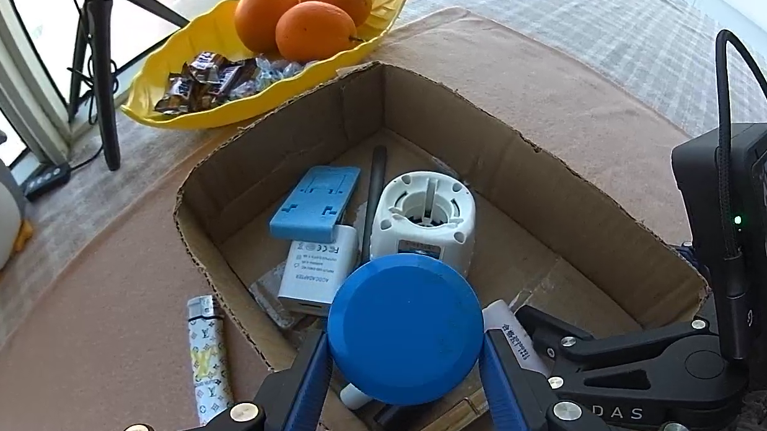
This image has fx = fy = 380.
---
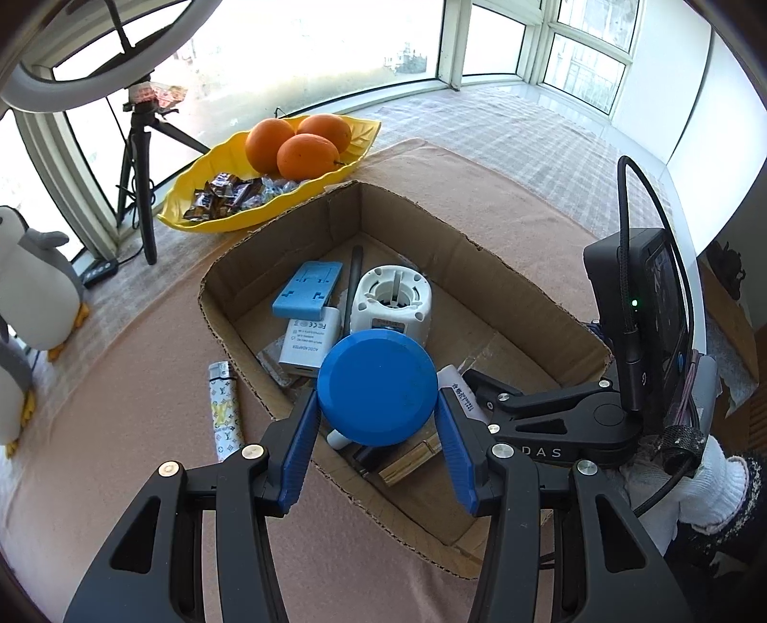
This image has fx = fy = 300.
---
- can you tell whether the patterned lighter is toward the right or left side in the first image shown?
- Left
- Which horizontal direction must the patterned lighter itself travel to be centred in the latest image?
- Right
